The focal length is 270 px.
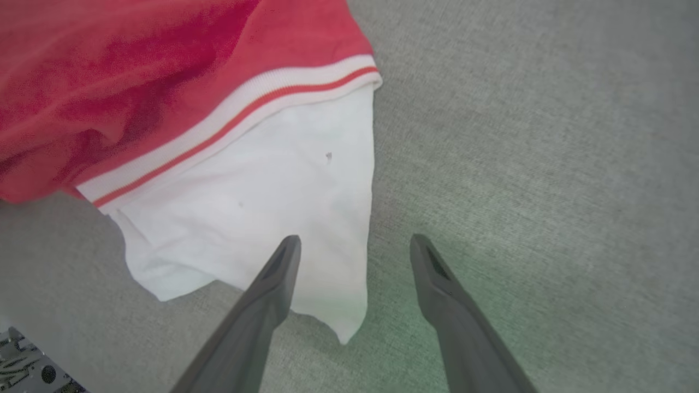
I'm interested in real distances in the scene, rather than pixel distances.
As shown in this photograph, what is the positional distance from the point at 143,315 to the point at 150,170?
7.3cm

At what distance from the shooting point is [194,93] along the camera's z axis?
12.8cm

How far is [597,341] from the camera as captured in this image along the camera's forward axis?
0.112m

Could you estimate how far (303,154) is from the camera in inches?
4.84

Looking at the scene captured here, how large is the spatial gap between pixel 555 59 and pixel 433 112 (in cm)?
6.9

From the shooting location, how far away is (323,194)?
0.121m

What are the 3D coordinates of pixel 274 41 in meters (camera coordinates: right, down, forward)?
(-0.036, -0.075, 0.130)

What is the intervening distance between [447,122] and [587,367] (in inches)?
4.82

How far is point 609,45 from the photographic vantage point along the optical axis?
0.133 metres

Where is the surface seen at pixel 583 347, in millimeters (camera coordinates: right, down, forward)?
(100, 64, 112)

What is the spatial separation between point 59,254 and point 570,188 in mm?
264

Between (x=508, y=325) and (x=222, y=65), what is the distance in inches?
6.96

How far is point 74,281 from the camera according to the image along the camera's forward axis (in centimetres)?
14.0

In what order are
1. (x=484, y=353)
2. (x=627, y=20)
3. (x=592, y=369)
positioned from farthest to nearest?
(x=627, y=20)
(x=592, y=369)
(x=484, y=353)

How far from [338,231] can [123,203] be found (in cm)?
10.4

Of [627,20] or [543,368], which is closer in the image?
[543,368]

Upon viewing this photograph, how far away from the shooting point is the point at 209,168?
12.6cm

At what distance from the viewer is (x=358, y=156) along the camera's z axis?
0.126 meters

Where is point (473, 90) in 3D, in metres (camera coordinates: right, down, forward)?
(0.061, -0.052, 0.131)

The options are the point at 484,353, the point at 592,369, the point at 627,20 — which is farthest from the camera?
the point at 627,20

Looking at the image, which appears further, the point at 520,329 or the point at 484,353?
the point at 520,329

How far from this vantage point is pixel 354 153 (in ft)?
0.412
